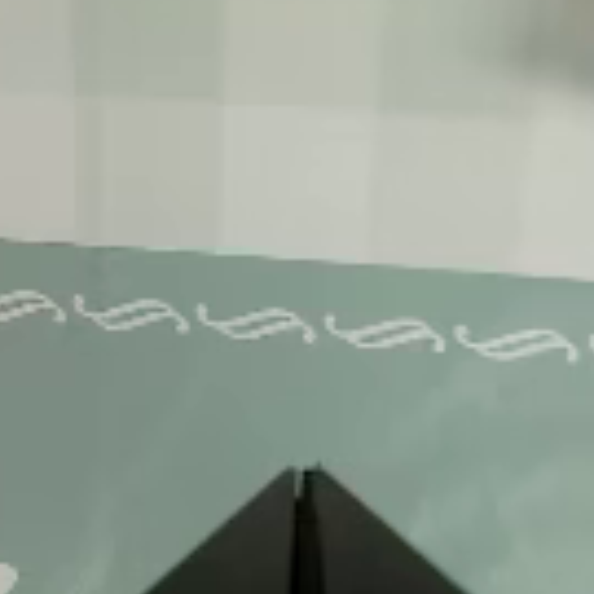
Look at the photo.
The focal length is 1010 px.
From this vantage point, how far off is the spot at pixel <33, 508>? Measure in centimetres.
32.2 cm
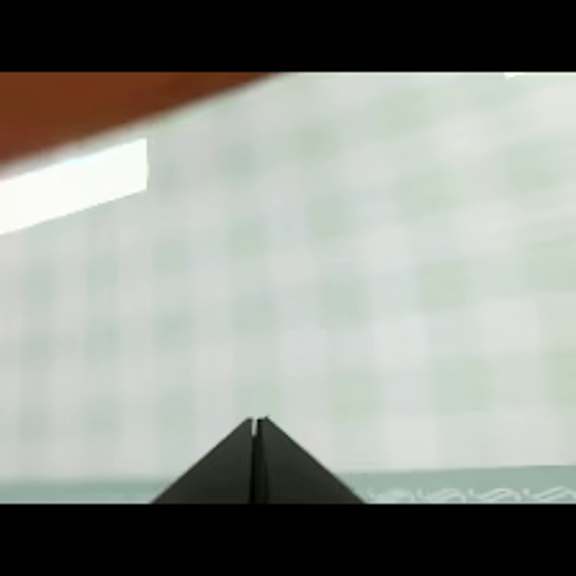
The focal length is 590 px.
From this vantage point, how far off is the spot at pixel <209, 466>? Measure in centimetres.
15.1 cm
